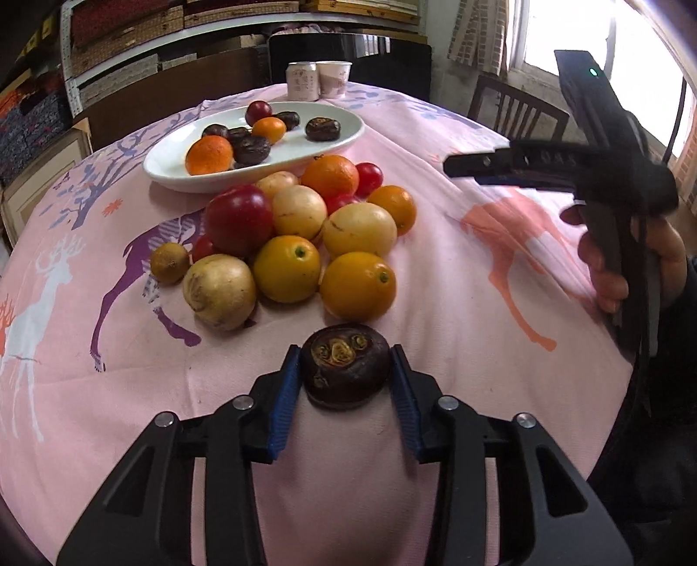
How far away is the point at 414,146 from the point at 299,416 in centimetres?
30.9

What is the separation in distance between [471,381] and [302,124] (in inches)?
14.17

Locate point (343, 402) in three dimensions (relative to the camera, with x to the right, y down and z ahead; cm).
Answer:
(0.0, 4.9, 10.6)

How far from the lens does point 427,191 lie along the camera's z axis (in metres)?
0.22

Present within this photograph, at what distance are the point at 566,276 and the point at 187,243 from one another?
0.30 meters

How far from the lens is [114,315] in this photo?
136 millimetres

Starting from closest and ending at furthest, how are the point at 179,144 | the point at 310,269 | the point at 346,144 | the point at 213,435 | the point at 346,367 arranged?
the point at 213,435, the point at 346,367, the point at 310,269, the point at 346,144, the point at 179,144

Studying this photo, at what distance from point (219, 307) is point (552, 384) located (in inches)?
7.08

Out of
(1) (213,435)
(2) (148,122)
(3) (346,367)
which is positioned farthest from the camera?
(2) (148,122)

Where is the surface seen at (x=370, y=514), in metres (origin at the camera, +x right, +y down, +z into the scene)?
(0.010, 0.093, 0.080)

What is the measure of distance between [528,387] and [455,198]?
0.17m

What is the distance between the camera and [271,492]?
86mm

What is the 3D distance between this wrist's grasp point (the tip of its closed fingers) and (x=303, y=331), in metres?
0.03

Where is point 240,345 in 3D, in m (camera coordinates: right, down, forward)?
(-0.055, 0.031, 0.132)

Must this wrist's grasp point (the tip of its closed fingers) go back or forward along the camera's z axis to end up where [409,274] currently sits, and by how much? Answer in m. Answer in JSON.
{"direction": "forward", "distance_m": 0.032}

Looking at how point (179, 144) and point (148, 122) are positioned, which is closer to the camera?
point (179, 144)

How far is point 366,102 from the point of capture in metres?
0.43

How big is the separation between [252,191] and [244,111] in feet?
1.01

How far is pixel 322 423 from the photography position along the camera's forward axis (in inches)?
4.24

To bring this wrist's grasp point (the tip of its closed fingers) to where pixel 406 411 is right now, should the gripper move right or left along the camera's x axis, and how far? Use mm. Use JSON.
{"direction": "right", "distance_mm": 22}

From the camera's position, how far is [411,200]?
17.6 cm

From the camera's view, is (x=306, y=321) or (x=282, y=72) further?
(x=282, y=72)

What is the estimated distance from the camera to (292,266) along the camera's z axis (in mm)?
126

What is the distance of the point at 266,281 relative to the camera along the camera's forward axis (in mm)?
130

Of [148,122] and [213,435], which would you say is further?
[148,122]

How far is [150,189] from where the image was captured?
232mm

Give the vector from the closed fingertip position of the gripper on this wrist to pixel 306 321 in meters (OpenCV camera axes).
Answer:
(-0.020, -0.016, 0.012)
